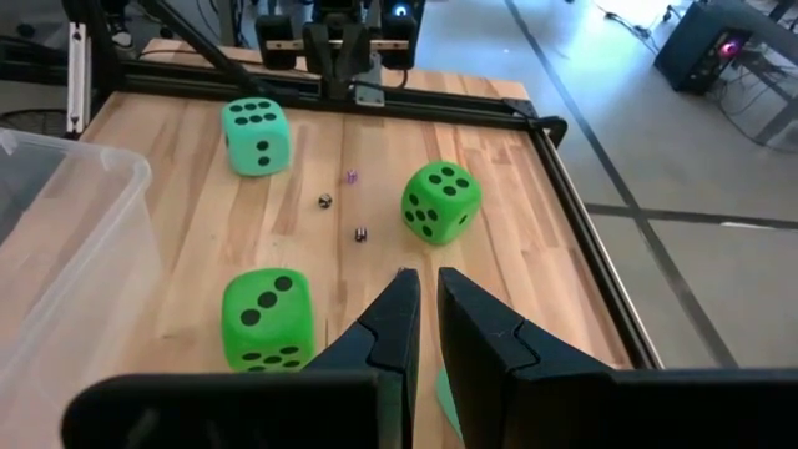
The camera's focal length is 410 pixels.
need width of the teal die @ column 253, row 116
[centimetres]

8.3 cm.

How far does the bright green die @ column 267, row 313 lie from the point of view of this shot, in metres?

0.363 m.

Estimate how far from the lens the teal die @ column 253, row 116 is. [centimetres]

54.2 cm.

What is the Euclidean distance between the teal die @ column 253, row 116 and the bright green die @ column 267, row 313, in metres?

0.295 m.

